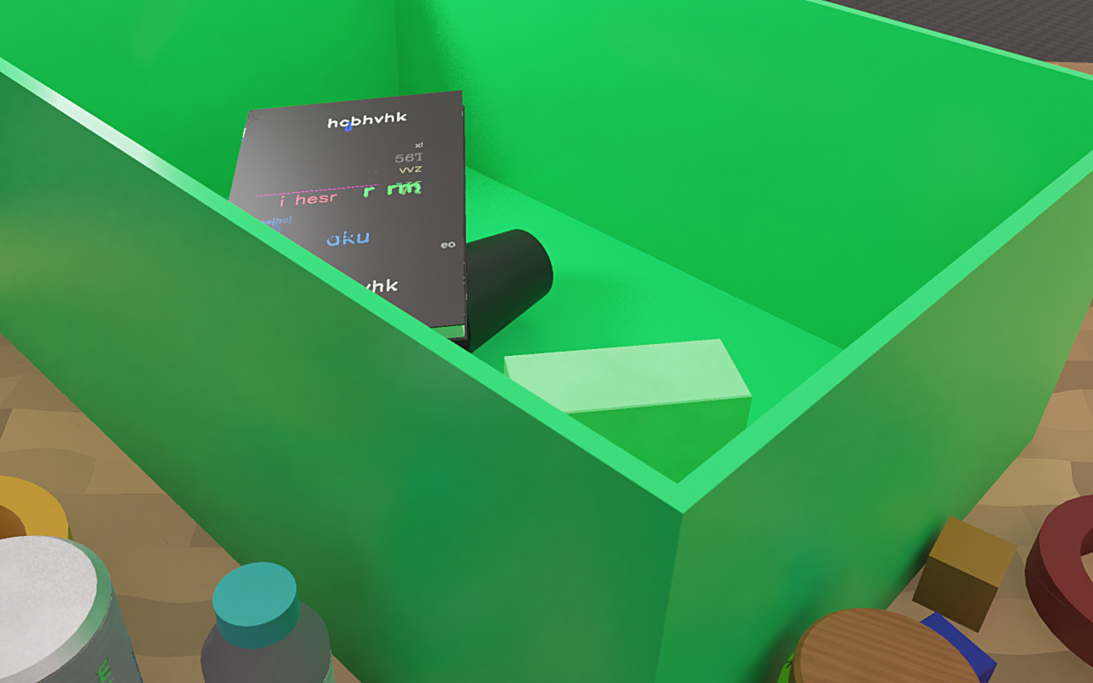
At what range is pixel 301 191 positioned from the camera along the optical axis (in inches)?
25.53

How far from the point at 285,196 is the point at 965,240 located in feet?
1.370

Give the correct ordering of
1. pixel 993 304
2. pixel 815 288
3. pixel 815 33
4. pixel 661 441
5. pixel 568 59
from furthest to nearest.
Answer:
pixel 568 59 > pixel 815 288 > pixel 815 33 > pixel 661 441 > pixel 993 304

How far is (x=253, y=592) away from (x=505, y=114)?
1.760ft

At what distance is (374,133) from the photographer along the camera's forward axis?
68.3 cm

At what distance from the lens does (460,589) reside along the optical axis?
13.94 inches

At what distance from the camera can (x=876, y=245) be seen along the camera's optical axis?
2.083 ft

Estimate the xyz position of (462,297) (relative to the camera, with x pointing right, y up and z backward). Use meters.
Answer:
(-0.048, 0.025, -0.577)

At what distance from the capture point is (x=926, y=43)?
1.841 ft

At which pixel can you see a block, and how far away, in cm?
(963, 573), 48.7 cm

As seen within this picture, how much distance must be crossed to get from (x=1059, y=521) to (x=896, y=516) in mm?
156

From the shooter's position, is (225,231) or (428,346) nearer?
(428,346)

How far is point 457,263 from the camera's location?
23.45 inches

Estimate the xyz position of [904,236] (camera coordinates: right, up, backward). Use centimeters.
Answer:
(22.0, 6.4, -61.9)

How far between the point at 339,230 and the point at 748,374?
0.277m

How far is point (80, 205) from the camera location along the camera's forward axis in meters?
0.462

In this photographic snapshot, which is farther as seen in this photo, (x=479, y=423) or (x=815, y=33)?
(x=815, y=33)

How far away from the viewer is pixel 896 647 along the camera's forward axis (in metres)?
0.362
